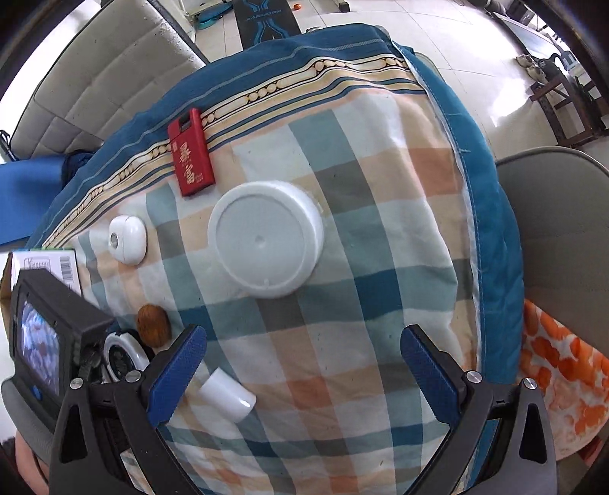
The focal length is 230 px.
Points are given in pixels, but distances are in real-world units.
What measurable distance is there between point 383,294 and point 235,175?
0.420ft

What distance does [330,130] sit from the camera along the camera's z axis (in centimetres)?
12.6

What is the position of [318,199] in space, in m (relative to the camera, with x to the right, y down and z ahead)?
(0.010, -0.037, 0.142)

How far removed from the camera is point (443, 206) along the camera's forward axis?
11.8 cm

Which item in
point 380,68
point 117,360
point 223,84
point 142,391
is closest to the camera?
point 142,391

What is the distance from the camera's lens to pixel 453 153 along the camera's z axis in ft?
0.361

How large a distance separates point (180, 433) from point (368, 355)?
0.238 meters

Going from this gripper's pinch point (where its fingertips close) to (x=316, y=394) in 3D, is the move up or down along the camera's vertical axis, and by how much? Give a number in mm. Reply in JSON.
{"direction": "down", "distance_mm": 70}

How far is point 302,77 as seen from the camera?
0.397ft

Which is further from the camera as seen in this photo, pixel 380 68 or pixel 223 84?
pixel 223 84

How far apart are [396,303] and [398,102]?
127mm

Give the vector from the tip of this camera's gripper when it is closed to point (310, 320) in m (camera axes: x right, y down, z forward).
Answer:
(0.005, 0.006, 0.029)

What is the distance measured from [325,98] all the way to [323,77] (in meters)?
0.017

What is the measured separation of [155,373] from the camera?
6.6 centimetres

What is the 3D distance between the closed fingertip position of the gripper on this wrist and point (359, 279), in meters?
0.046

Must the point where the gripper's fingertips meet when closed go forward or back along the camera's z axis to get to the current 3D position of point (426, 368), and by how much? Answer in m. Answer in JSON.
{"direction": "back", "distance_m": 0.049}

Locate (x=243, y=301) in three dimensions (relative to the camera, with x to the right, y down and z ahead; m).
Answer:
(-0.043, 0.031, 0.165)

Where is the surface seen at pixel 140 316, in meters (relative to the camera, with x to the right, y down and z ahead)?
(-0.141, 0.050, 0.165)

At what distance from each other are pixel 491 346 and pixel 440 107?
171 millimetres

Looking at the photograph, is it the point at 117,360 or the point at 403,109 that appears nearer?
the point at 403,109

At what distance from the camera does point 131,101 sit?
38.6 cm

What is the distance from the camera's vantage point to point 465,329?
0.420 feet

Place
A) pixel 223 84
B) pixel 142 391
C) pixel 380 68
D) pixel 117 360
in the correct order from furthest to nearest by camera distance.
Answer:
pixel 117 360
pixel 223 84
pixel 380 68
pixel 142 391

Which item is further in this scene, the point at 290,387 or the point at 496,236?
the point at 290,387

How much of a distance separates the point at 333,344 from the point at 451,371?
9.9 cm

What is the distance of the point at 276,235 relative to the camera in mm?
121

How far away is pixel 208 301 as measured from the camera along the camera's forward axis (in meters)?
0.169
